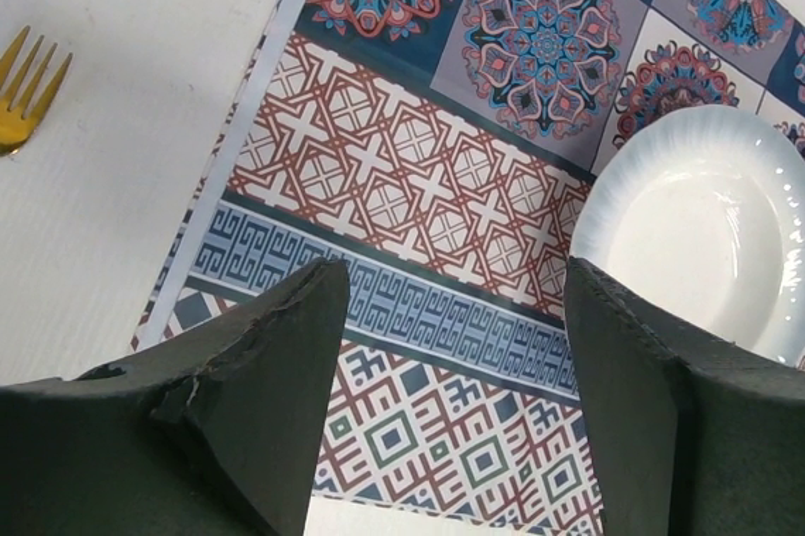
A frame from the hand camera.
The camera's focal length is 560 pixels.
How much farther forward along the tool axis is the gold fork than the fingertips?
9.2 centimeters.

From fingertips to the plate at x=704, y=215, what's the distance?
27.4 centimeters.

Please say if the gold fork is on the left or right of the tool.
Left.

